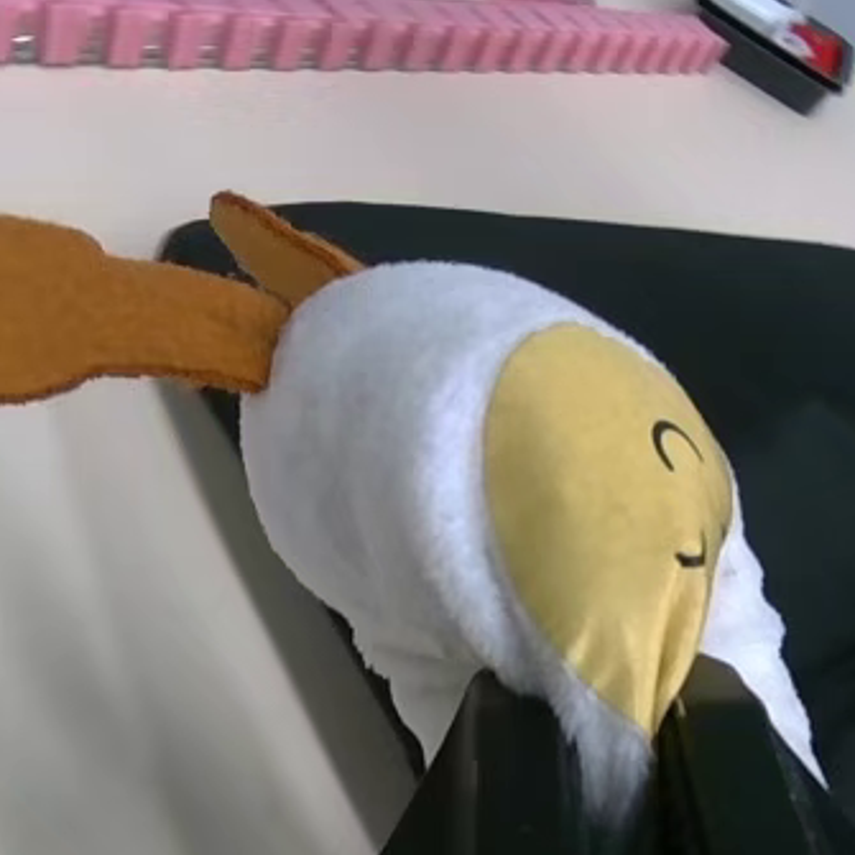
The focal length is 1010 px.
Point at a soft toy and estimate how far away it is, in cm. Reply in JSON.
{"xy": [481, 473], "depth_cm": 7.9}
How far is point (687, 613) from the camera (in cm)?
8.0
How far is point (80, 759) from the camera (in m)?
0.190
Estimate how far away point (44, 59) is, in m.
0.343
